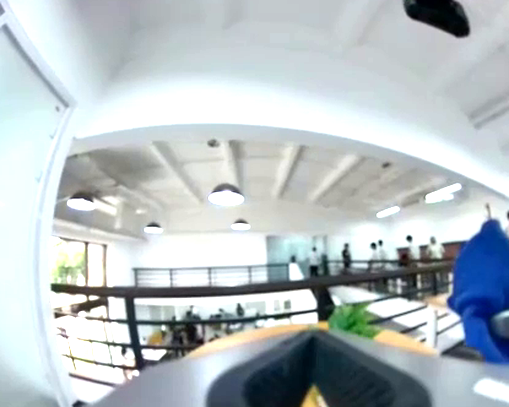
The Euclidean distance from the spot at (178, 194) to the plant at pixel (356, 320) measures 5.56 m.
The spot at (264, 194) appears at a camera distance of 5.72 m.
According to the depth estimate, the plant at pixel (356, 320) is 0.34 m from the camera.
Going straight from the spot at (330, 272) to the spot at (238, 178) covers 3.80 m.
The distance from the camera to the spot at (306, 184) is 5.06 m.
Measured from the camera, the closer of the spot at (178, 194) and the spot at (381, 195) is the spot at (381, 195).
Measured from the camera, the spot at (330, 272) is 4.95 m away.
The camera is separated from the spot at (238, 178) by 4.91 m.
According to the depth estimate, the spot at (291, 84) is 1.60 m from the camera.
